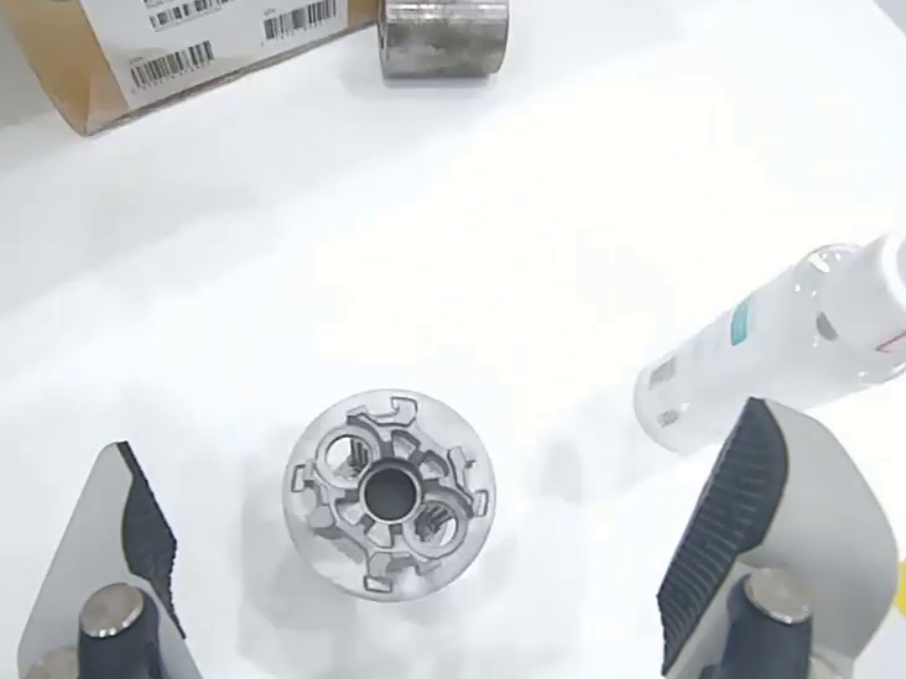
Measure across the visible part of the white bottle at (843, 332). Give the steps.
Real span: about 3.8 cm
Edges: (814, 250), (864, 389)
Span in the image = sqrt((864 - 814)^2 + (389 - 250)^2) = 148 px
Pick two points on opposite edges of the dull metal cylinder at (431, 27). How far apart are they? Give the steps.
Real span: about 5.4 cm
Edges: (378, 27), (509, 27)
Span in the image = 509 - 378 = 131 px
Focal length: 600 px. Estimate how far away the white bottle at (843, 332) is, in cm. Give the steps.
Distance = focal length * real span / span in the image = 600 * 3.8 / 148 = 15.4 cm
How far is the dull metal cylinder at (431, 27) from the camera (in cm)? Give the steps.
Distance = focal length * real span / span in the image = 600 * 5.4 / 131 = 24.7 cm
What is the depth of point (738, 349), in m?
0.174
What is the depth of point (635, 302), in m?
0.247
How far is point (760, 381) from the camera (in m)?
0.172
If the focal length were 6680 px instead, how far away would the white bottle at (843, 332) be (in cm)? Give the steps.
Distance = focal length * real span / span in the image = 6680 * 3.8 / 148 = 171.5 cm
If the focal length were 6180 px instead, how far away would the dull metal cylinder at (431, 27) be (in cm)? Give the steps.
Distance = focal length * real span / span in the image = 6180 * 5.4 / 131 = 254.7 cm
